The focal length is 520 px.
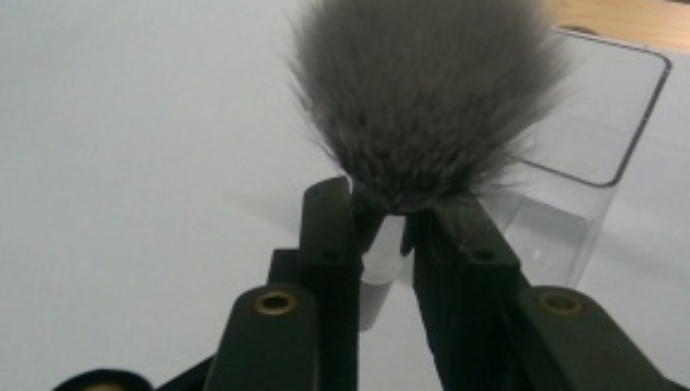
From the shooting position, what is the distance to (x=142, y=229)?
1.011 ft

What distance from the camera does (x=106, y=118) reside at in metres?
0.382

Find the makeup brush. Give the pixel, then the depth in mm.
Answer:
(425, 80), 76 mm

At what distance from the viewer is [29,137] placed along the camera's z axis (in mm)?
380

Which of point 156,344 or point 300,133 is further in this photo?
point 300,133

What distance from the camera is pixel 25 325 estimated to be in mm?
274

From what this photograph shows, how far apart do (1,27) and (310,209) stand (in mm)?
546

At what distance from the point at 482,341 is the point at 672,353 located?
0.194 metres

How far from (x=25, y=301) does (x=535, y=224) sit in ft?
0.882

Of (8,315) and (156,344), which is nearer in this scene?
(156,344)

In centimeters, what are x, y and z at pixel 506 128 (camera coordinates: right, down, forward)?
(2.3, -1.0, 7.6)

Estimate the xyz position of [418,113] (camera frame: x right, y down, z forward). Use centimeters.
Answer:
(1.1, -1.2, 7.6)

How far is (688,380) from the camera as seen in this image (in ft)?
0.710

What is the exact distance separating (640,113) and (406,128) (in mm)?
164

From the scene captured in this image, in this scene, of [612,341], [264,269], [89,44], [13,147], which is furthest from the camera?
[89,44]

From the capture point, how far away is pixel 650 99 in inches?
7.68

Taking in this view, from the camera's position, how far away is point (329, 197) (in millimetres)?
101

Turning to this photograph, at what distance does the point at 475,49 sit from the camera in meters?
0.076
